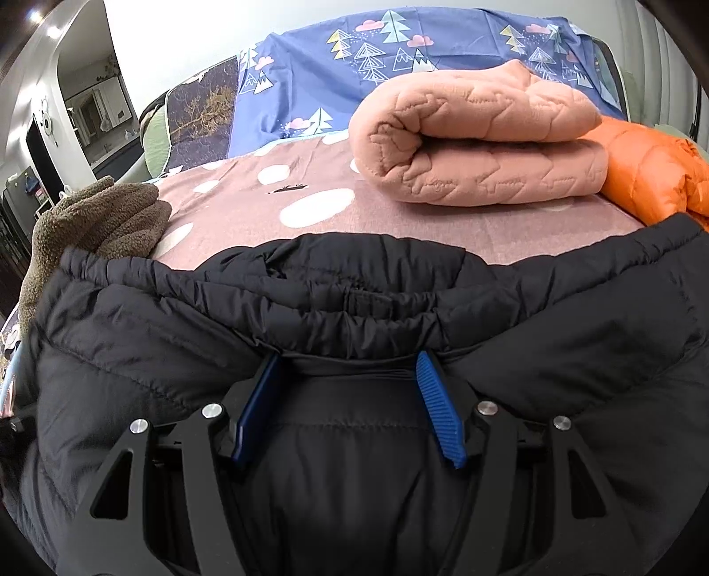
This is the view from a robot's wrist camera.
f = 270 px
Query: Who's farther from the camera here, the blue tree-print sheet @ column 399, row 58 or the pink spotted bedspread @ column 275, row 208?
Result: blue tree-print sheet
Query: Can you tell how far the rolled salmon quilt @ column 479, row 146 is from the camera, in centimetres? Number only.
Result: 16
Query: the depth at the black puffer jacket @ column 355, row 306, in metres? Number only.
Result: 0.12
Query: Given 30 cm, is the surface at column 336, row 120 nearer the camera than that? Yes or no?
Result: no
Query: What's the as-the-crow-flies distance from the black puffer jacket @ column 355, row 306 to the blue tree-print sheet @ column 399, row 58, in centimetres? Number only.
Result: 94
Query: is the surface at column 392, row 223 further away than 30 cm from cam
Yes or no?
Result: no
